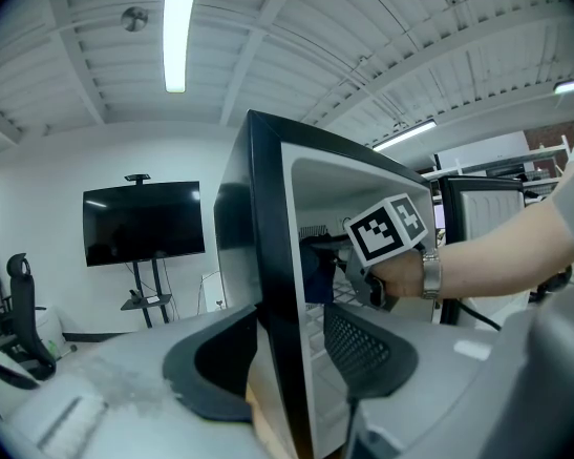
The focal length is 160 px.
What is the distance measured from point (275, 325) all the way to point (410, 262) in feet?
0.576

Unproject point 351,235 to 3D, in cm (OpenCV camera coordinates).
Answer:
(8.4, 0.9, 20.1)

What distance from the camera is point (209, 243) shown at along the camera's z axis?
1753 millimetres

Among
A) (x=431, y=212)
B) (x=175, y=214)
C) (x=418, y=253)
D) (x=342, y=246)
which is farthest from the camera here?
(x=175, y=214)

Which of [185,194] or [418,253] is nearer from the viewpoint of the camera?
[418,253]

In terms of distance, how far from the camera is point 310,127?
10.9cm

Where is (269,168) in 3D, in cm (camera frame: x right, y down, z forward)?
(-1.1, -3.7, 9.2)

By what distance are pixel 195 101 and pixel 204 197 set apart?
1268 mm

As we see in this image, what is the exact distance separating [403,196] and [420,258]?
0.082 meters

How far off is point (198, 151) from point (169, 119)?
65.1cm

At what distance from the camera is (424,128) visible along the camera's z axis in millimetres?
1687

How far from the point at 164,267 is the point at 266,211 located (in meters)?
1.943

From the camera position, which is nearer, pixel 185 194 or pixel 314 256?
pixel 314 256

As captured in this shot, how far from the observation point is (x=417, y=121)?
6.699ft

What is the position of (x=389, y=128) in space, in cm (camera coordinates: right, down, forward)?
(195.3, -191.4, 237.8)

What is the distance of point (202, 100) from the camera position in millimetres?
1518

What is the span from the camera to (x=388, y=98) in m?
1.627

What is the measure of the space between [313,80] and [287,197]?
228.6 centimetres

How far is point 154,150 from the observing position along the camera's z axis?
1.522 meters

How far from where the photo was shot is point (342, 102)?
1.859 m

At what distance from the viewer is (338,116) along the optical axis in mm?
2006

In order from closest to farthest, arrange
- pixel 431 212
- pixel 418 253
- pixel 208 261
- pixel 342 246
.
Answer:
pixel 418 253 < pixel 342 246 < pixel 431 212 < pixel 208 261

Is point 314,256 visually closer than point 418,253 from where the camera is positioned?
No
